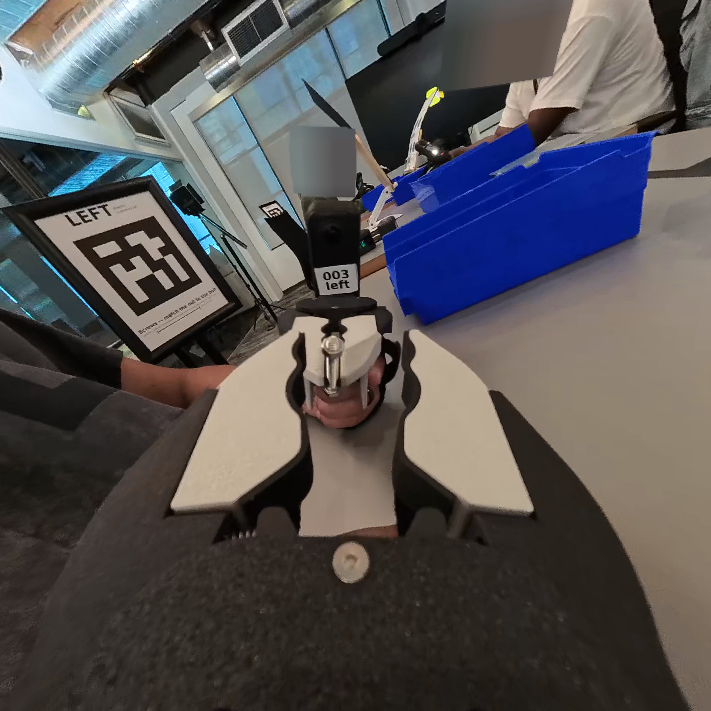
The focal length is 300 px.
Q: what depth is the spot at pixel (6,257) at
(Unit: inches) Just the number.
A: 120.1
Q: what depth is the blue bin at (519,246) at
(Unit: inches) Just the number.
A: 13.8
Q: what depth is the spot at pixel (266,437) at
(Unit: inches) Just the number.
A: 3.0
